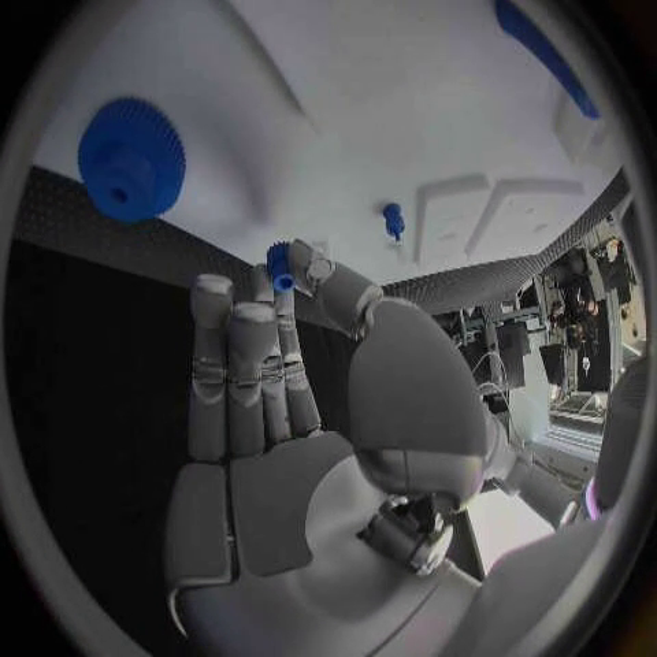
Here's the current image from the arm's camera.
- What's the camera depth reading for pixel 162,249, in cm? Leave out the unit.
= 12.5
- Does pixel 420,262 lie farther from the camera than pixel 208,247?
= Yep.
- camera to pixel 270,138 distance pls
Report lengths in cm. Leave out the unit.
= 6.8
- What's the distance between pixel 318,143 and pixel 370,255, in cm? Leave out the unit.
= 12.6
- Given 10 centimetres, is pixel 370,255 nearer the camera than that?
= Nope.
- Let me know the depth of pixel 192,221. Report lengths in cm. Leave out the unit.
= 10.4
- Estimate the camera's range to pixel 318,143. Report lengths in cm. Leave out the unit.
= 7.4
